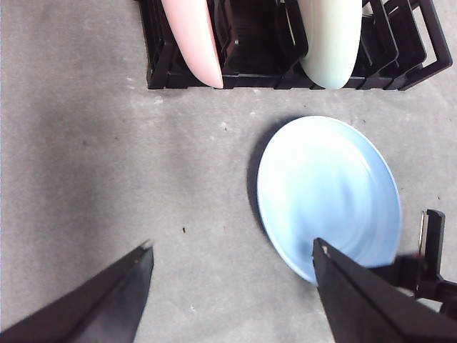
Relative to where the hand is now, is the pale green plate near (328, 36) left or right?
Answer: The answer is right.
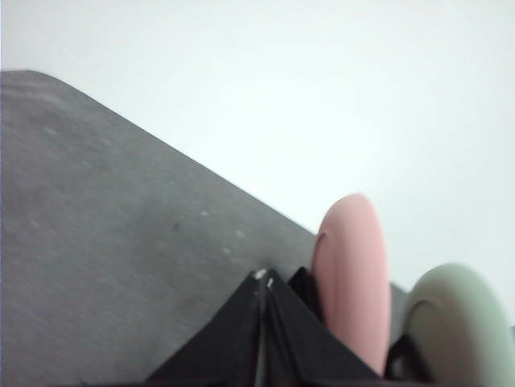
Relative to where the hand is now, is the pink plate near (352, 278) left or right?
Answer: The answer is right.
